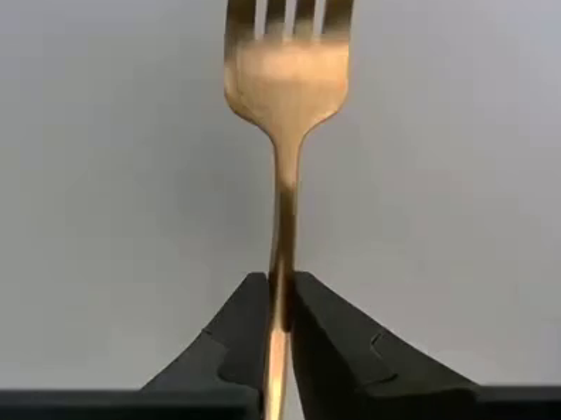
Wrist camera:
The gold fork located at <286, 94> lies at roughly 0.089 m from the camera.
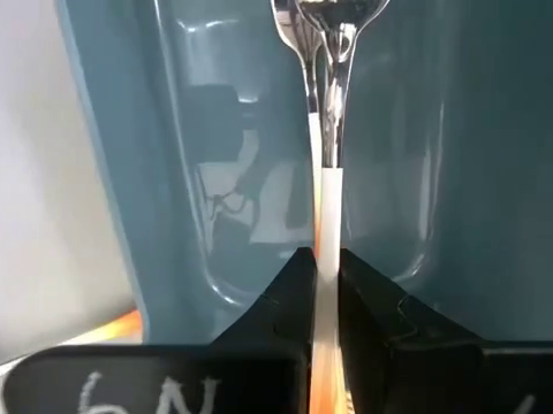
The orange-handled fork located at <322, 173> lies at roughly 0.099 m from the camera.
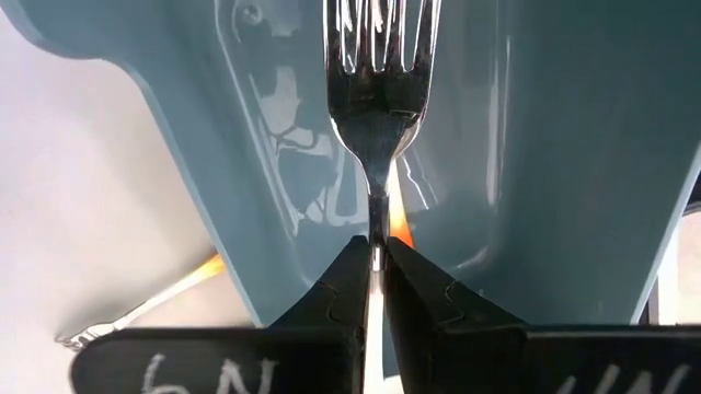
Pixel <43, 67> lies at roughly 0.143 m from the camera.
